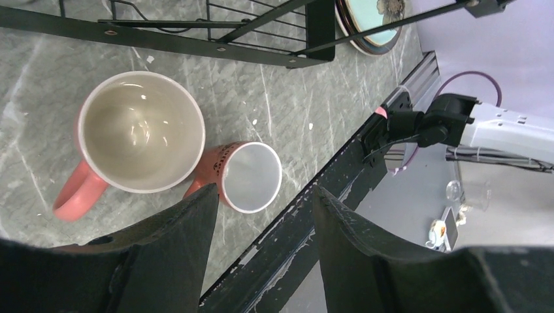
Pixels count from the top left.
Query: An instruction says 'move ___ from the pink mug at (139, 130) to reach the smaller mug at (239, 165)' in the camera's view. Which word would make it wrong, right or left?
Result: left
Query: After a horizontal flip of the picture, would the smaller mug at (239, 165) sit further to the left or right than the pink mug at (139, 130)?
Result: left
